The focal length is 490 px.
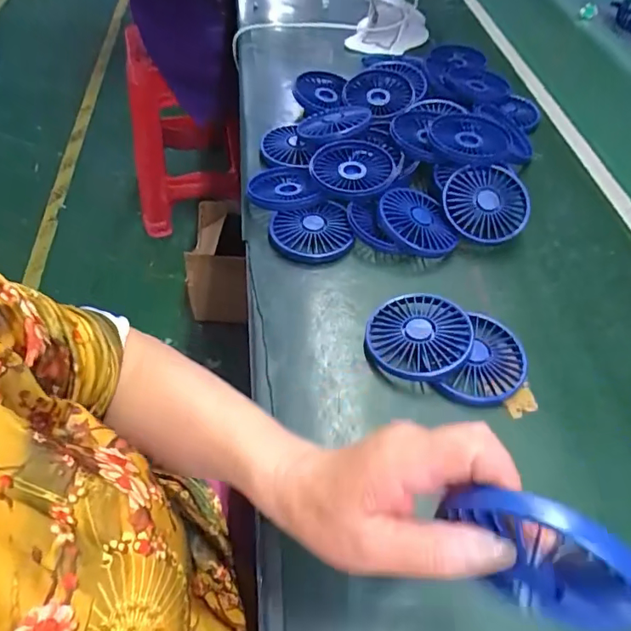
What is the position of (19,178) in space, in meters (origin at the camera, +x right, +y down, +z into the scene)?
(-0.886, -0.412, 1.478)

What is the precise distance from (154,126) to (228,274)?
386 mm

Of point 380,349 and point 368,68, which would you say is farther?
point 368,68

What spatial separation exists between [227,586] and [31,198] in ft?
4.81

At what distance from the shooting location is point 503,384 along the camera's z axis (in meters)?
0.40

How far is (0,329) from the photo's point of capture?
0.24 metres

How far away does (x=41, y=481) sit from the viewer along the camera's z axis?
0.678 feet

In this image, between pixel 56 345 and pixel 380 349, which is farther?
pixel 380 349

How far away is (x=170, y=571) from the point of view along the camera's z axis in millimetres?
241

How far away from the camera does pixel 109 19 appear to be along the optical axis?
5.426 feet

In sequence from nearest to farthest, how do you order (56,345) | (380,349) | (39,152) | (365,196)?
(56,345)
(380,349)
(365,196)
(39,152)

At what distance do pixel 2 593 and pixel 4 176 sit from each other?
1651mm

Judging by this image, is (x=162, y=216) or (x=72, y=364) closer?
(x=72, y=364)

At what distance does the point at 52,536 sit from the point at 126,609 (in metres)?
0.05

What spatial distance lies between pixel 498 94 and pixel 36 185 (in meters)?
1.33

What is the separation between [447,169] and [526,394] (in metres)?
0.26

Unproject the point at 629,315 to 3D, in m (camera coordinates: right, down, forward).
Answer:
(0.297, 0.000, 0.466)

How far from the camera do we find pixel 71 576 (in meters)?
0.20

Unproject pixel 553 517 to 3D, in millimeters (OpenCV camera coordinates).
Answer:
(91, 77, 188)

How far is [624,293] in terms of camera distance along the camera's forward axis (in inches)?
19.06

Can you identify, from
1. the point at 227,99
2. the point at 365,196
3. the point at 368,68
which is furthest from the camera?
the point at 227,99

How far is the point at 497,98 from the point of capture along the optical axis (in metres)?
0.69

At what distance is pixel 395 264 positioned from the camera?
49.6cm
